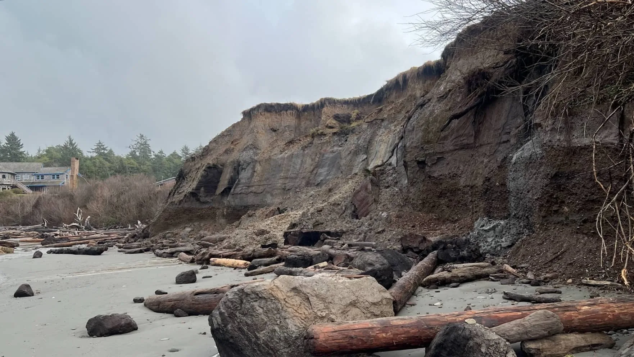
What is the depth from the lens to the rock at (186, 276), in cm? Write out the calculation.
Edges: (175, 279), (196, 276)
Physical size across the line of sight ≈ 40.8 cm
Size in the image = √((196 − 175)² + (279 − 276)²) = 21 px
Focal length ≈ 420 px
Depth = focal length × physical size / size in the image = 420 × 40.8 / 21 = 816.0 cm
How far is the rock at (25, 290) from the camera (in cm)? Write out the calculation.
Edges: (13, 294), (34, 292)
Physical size across the line of sight ≈ 36.5 cm
Size in the image = √((34 − 13)² + (294 − 292)²) = 21 px
Depth = focal length × physical size / size in the image = 420 × 36.5 / 21 = 730.0 cm
